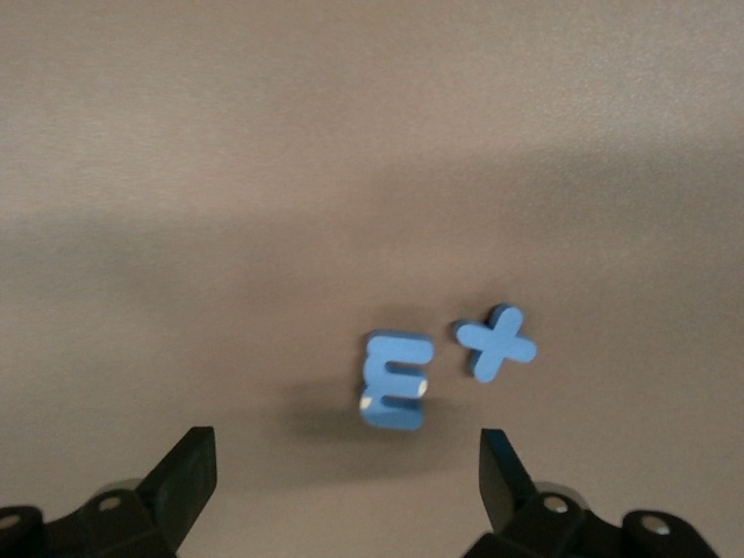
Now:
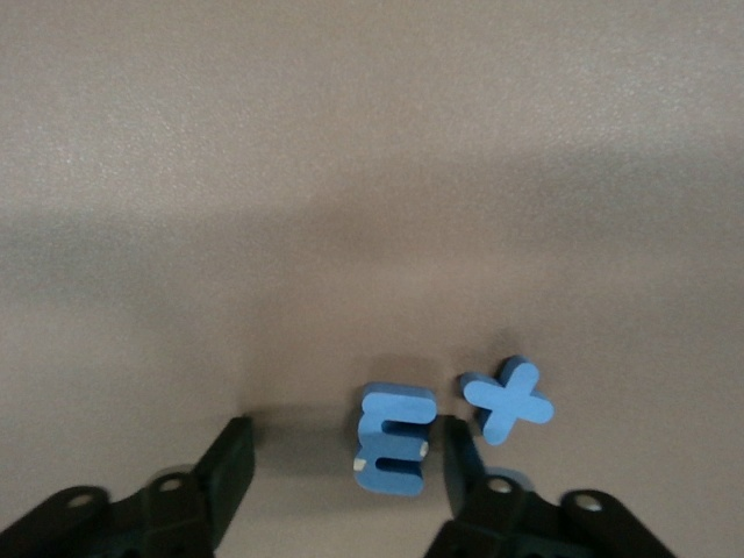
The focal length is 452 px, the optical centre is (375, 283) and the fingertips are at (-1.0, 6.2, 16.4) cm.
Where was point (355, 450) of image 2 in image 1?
[362, 390]
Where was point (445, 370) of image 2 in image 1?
[441, 317]
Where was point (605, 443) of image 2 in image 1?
[582, 381]
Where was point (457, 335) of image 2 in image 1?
[451, 286]
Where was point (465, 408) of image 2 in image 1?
[459, 350]
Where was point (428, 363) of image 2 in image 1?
[425, 311]
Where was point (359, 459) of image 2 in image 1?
[366, 397]
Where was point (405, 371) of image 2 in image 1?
[405, 319]
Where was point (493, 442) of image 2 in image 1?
[483, 380]
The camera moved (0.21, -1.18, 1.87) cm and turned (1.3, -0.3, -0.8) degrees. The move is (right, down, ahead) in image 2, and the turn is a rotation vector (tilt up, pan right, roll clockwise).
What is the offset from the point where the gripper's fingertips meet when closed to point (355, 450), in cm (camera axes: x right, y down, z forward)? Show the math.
Match in image 1: (362, 390)
Lens distortion: small
Without the rotation = (362, 390) rotated by (-1.3, 0.3, 0.8) degrees = (363, 401)
Disparity in y = 401 - 450 = -49 px
Pixels from centre = 401 - 283 = 118 px
Depth = (focal length * move down - pixels from centre * move ahead) / disparity = (452 * (-1.18) - 118 * 1.87) / (-49) = (-533.36 - 220.66) / (-49) = -754.02 / (-49) = 15.4 cm
Right of the camera = (x - centre x) * depth / focal length = (355 - 375) * 15.4 / 452 = -0.7 cm
Down from the camera = (y - centre y) * depth / focal length = (450 - 283) * 15.4 / 452 = 5.7 cm
From the fingertips = (right, down, depth) - fingertips = (-0.7, 5.7, 15.4) - (-1.0, 6.2, 16.4) = (0.3, -0.5, -1.0) cm
Is that point where the fingertips would close? yes
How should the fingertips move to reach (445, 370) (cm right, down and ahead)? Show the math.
Match in image 1: (441, 317)
Lens distortion: small
Without the rotation = (441, 317) rotated by (-1.3, 0.3, 0.8) degrees = (443, 328)
Disparity in y = 328 - 370 = -42 px
Pixels from centre = 328 - 283 = 45 px
Depth = (focal length * move down - pixels from centre * move ahead) / disparity = (452 * (-1.18) - 45 * 1.87) / (-42) = (-533.36 - 84.15) / (-42) = -617.51 / (-42) = 14.7 cm
Right of the camera = (x - centre x) * depth / focal length = (445 - 375) * 14.7 / 452 = 2.3 cm
Down from the camera = (y - centre y) * depth / focal length = (370 - 283) * 14.7 / 452 = 2.8 cm
From the fingertips = (right, down, depth) - fingertips = (2.3, 2.8, 14.7) - (-1.0, 6.2, 16.4) = (3.3, -3.4, -1.7) cm
Is that point where the fingertips would close? no
